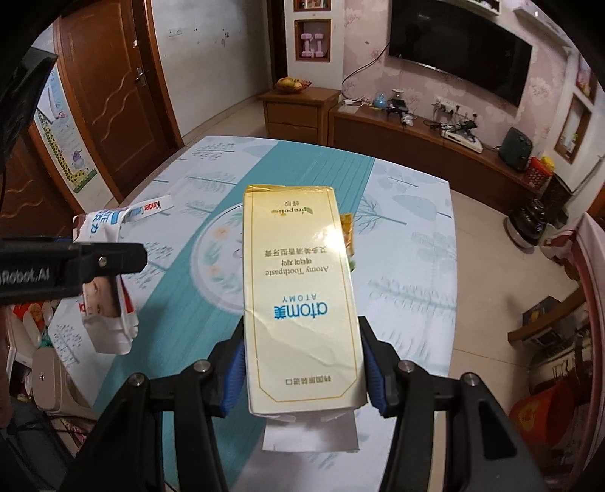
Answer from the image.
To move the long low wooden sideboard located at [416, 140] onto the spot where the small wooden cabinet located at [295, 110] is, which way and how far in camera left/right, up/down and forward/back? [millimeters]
left 784mm / up 213mm / forward 72mm
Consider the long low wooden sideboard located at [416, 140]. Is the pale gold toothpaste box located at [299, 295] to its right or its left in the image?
left
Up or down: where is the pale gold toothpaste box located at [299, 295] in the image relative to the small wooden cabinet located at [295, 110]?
down
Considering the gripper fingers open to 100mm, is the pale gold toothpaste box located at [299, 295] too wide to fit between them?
no
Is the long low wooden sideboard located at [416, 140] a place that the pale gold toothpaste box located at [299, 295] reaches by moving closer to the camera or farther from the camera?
farther
